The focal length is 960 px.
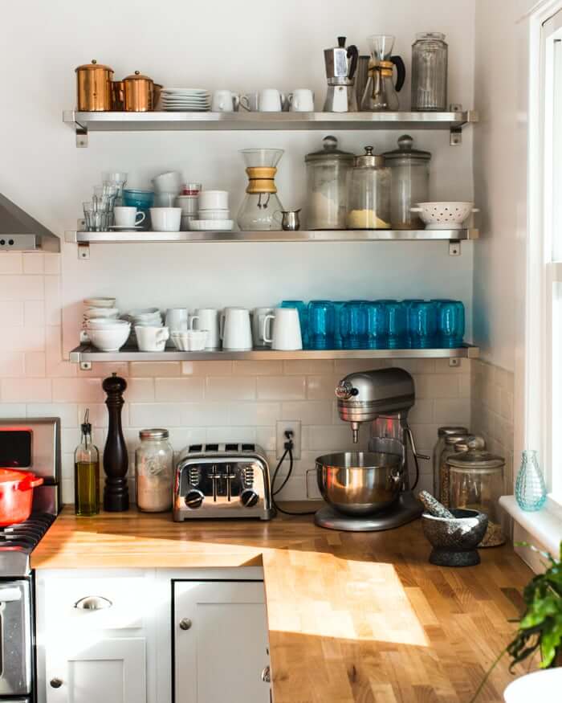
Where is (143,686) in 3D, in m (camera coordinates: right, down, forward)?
(-0.41, 1.01, 2.90)

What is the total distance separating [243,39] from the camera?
3.29 metres

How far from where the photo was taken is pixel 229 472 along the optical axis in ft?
10.4

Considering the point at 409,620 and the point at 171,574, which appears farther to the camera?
the point at 171,574

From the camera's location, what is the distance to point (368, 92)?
3.12 m

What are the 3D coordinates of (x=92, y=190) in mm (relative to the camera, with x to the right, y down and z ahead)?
(-648, -556, 3312)

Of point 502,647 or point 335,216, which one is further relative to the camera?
point 335,216

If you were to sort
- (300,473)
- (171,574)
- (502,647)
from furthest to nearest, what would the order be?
(300,473)
(171,574)
(502,647)

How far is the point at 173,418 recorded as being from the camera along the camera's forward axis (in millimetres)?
3418

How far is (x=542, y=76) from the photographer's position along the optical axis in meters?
2.63

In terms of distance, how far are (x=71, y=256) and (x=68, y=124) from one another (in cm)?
45

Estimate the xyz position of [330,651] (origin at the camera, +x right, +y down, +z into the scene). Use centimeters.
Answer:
(11, 66, 212)

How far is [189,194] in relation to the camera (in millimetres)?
3148

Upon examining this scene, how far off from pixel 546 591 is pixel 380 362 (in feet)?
6.45

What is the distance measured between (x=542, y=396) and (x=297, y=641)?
40.4 inches

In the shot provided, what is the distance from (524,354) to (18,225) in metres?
1.56

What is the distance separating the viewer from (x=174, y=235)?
303 centimetres

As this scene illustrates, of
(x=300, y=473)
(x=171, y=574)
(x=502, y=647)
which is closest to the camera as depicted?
(x=502, y=647)

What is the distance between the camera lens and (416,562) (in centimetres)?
272

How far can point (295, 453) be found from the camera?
11.3 ft

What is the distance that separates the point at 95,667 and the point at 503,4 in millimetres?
2360

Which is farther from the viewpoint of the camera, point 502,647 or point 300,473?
point 300,473

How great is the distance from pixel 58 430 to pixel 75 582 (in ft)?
2.26
